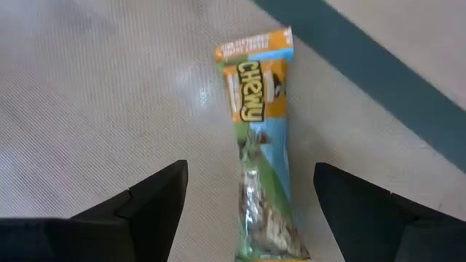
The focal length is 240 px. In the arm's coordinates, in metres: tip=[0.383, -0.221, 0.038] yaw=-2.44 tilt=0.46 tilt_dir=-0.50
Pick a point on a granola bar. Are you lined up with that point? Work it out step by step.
Granola bar: pixel (263, 145)
Spot straight below the gripper: (259, 171)
Gap right in the image ≈ 0.003 m
Gap up in the image ≈ 0.013 m
Image right, in the arm's axes = (cos(yaw), sin(yaw)) = (cos(-2.44), sin(-2.44)) = (-0.764, -0.645)
Image up, in the arm's axes = (-sin(yaw), cos(yaw)) = (0.645, -0.764)
Move = gap right × image right + gap up × image up = 0.003 × (-0.764, -0.645) + 0.013 × (0.645, -0.764) = (0.006, -0.012) m
New position = tip + move = (0.383, -0.221) + (0.006, -0.012) = (0.389, -0.233) m
Length of the move = √(0.006² + (-0.012)²) = 0.013 m
Lined up (within 0.02 m)? 0.013 < 0.02, so yes
